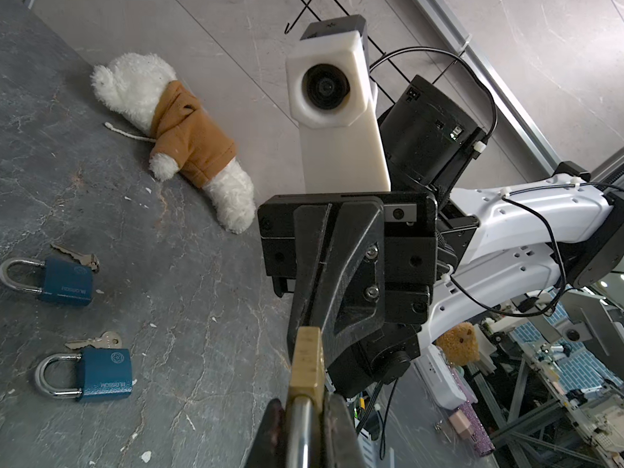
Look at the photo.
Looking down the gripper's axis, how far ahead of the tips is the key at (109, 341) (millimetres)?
Around 151 millimetres
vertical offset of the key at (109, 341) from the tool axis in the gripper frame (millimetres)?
Down by 109 millimetres
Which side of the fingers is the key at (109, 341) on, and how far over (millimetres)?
Left by 168 millimetres
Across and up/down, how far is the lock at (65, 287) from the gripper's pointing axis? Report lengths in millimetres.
Left by 198 millimetres / down by 64 millimetres
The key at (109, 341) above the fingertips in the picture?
Yes
